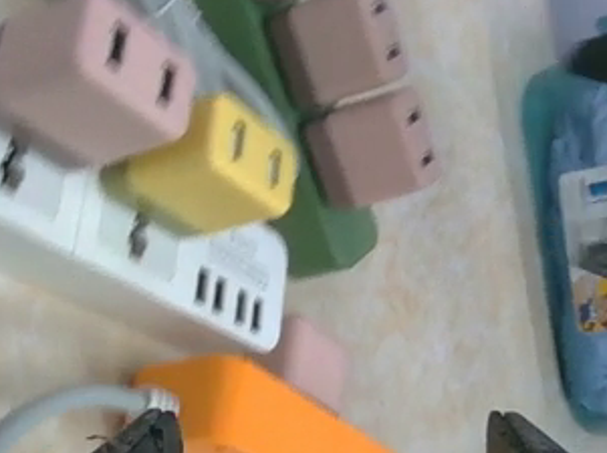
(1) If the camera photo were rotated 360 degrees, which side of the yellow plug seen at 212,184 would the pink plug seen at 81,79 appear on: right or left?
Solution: left
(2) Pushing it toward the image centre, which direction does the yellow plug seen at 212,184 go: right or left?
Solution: right
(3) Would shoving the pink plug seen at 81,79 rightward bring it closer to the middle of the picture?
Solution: yes
